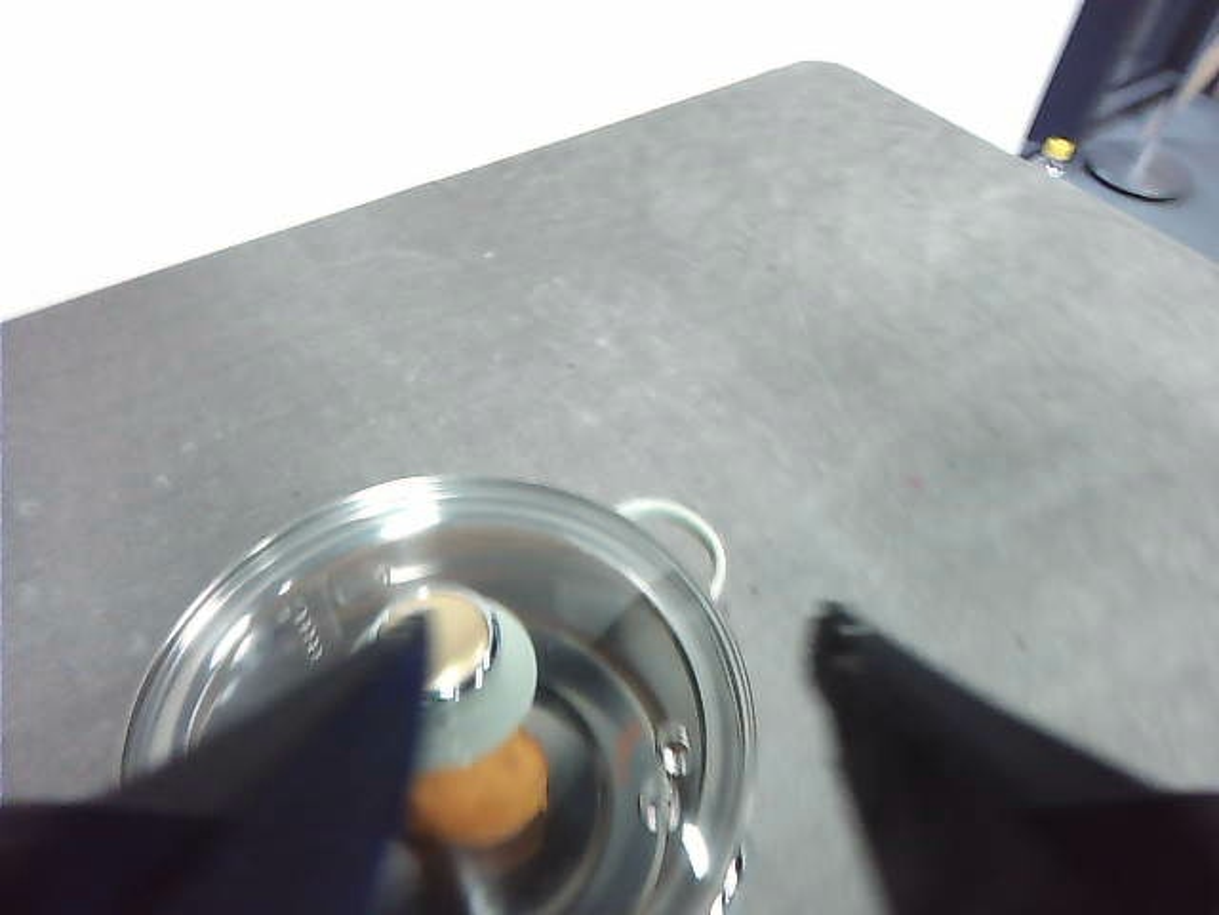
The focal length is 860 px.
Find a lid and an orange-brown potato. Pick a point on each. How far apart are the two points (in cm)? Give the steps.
Lid: at (574, 637), depth ≈ 42.5 cm
Orange-brown potato: at (477, 805), depth ≈ 35.3 cm
Offset in the image plane ≈ 6.4 cm
Depth offset = 42.5 - 35.3 = 7.2 cm
Straight-line distance = sqrt(offset in the image plane^2 + depth offset^2) = sqrt(6.4^2 + 7.2^2) = 9.6 cm
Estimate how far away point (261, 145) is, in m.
0.700
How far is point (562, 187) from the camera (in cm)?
85.4
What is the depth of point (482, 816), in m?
0.360
